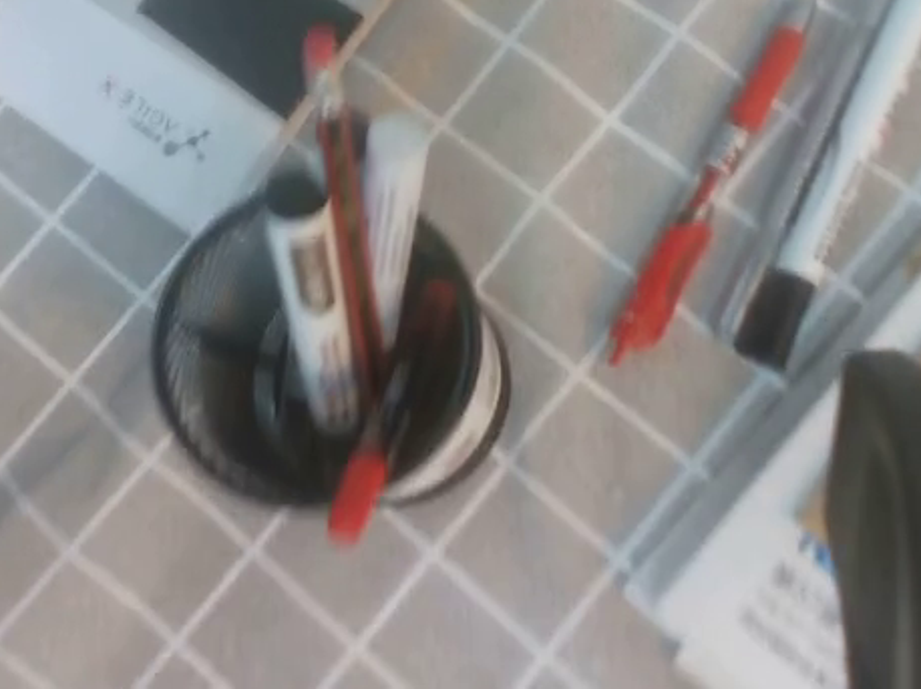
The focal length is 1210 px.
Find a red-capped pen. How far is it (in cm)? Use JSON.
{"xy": [644, 318], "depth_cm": 39.9}
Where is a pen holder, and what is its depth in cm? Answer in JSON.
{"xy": [228, 388], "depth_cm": 34.2}
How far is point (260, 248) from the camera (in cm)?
33.8
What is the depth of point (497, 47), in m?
0.43
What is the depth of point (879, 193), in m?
0.41
